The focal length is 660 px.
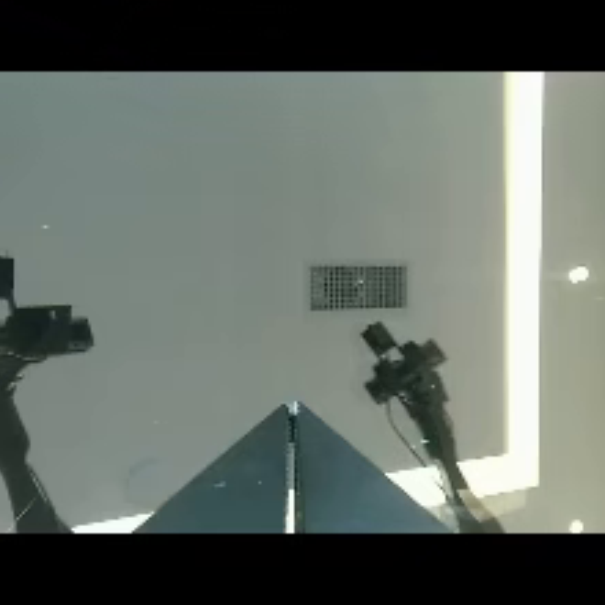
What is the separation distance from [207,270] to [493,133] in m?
0.28

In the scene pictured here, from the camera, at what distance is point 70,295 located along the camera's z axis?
0.45 metres

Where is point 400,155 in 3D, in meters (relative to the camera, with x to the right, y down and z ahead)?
(0.079, -0.119, 0.538)

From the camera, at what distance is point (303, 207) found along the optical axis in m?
0.50

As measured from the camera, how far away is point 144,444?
474 millimetres

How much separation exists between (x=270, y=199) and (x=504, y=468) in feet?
1.06

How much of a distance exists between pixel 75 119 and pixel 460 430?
39.6 centimetres

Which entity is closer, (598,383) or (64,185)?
(64,185)

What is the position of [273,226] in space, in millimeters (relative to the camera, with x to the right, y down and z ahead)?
(-21, -56, 488)

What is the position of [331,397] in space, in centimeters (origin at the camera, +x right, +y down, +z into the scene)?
(2.3, 7.6, 52.5)

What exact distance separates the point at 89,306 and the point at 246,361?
4.77 inches

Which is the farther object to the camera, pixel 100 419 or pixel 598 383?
pixel 598 383

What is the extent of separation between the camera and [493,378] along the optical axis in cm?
58.4

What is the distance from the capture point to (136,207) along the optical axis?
45.1 centimetres

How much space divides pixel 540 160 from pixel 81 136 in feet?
1.28

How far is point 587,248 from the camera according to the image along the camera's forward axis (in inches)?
24.42

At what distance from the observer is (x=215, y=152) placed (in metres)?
0.48

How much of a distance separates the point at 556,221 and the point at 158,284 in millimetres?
364

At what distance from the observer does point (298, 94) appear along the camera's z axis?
0.49m

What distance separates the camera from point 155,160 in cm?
46.4
